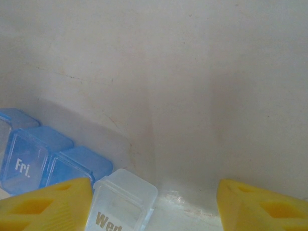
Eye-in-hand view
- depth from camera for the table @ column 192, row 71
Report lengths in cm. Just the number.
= 9.6
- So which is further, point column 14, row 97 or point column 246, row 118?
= point column 14, row 97
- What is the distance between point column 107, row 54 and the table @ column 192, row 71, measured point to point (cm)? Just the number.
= 4.8
